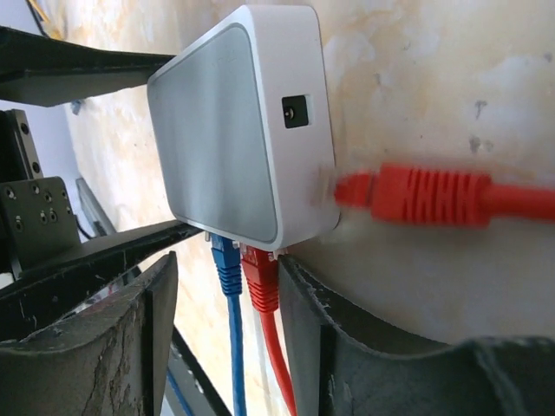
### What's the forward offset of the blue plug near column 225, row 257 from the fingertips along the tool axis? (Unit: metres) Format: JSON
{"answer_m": 0.009}

